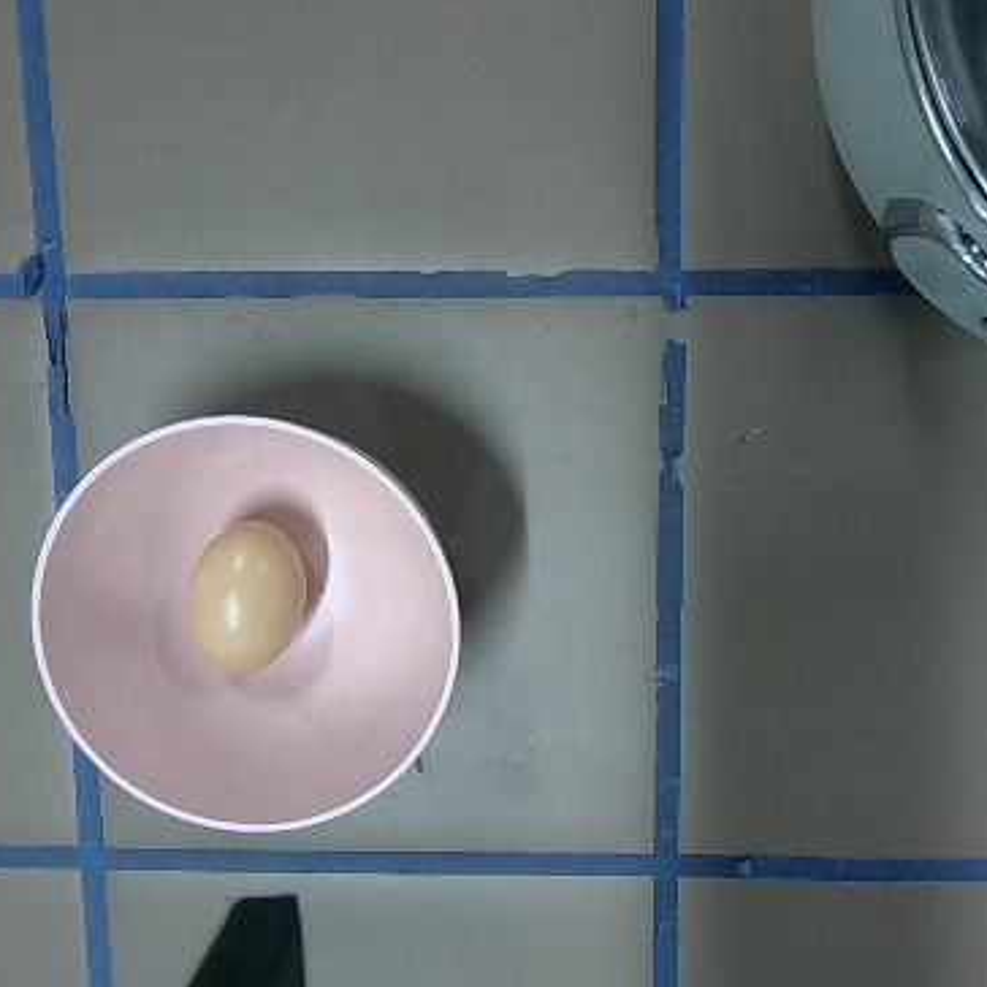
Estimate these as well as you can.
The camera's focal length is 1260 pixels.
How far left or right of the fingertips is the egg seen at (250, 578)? About 0.136 m left.
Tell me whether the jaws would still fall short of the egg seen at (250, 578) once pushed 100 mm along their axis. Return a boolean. True
